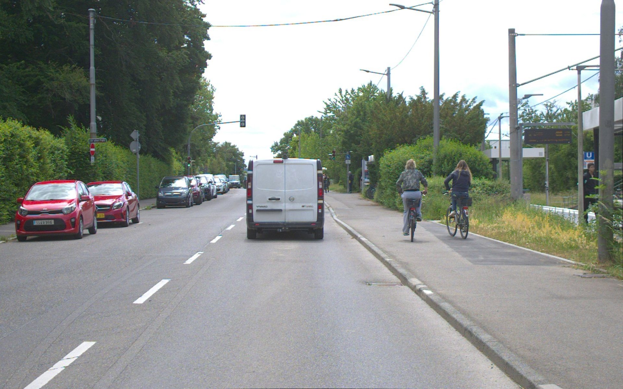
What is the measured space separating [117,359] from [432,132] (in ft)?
158

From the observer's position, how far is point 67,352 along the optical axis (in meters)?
9.82

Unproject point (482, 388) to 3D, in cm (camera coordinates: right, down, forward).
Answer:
(131, 148, 837)

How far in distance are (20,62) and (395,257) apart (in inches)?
1885

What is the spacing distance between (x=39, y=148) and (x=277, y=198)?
15.4m

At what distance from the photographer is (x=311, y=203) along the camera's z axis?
25.4 m

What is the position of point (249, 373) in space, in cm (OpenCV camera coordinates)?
(-47, 144, 881)

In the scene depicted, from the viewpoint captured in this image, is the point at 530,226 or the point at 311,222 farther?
the point at 530,226

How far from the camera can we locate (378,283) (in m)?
16.4

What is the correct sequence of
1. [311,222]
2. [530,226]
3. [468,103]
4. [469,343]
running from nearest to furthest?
[469,343], [311,222], [530,226], [468,103]

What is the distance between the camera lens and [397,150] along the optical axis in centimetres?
5690

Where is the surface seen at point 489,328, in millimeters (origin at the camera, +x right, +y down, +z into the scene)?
(1764, 1340, 10879)

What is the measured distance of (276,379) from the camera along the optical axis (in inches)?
339

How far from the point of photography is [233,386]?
8.30m

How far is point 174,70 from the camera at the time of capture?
7036cm

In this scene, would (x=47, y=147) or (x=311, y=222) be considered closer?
(x=311, y=222)

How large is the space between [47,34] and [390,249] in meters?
44.7

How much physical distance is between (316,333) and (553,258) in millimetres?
9916

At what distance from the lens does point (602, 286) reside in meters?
15.4

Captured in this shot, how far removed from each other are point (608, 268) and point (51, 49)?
5545cm

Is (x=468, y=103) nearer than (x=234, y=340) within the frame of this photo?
No

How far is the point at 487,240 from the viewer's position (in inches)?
1025

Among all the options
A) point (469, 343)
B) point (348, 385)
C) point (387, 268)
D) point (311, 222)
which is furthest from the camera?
point (311, 222)
